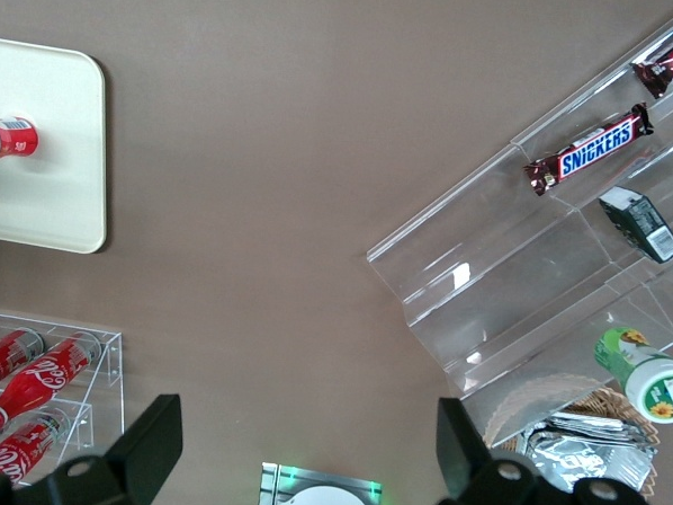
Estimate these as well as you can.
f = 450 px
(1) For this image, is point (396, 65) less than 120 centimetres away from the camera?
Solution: yep
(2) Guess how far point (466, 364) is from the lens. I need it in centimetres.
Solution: around 61.7 centimetres
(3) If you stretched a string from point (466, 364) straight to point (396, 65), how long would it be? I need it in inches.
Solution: around 15.8 inches
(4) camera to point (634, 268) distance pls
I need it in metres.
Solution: around 0.565 metres
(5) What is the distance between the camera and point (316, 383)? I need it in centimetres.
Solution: around 67.4 centimetres
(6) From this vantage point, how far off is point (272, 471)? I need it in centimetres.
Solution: around 74.0 centimetres
